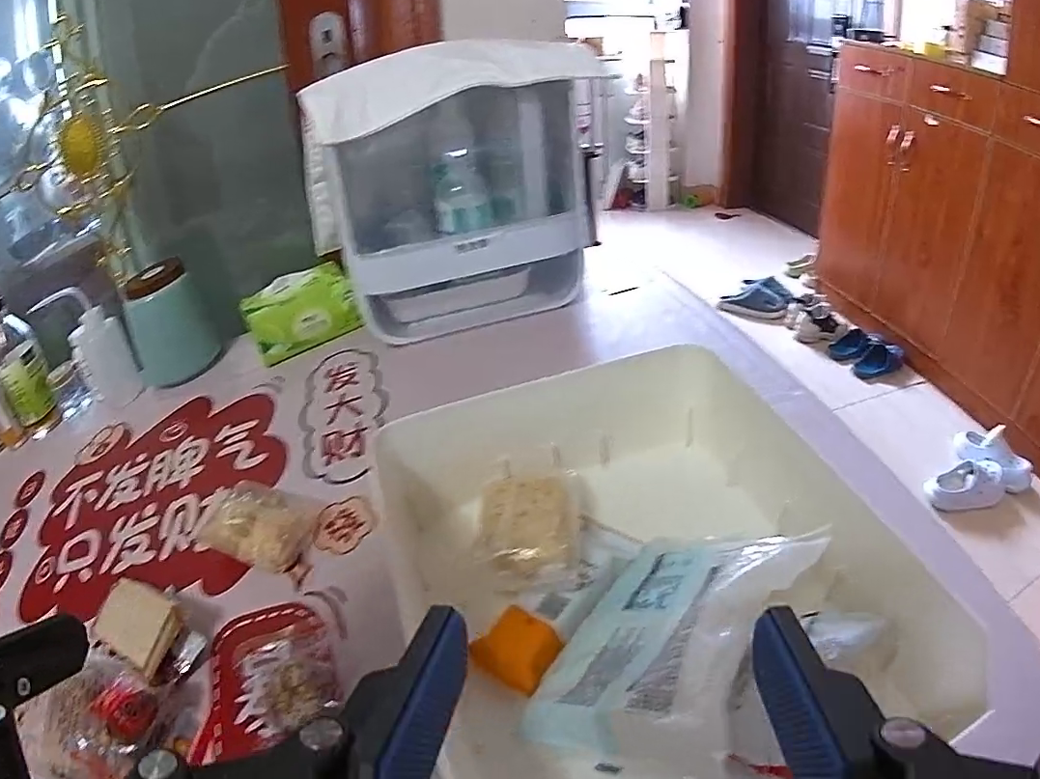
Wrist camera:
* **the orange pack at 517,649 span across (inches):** 1.5
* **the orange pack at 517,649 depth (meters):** 0.296
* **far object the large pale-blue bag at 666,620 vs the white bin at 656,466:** white bin
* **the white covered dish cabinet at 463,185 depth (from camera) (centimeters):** 50.2
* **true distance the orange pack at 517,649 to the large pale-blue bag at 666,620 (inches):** 3.2
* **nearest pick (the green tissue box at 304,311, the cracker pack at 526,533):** cracker pack
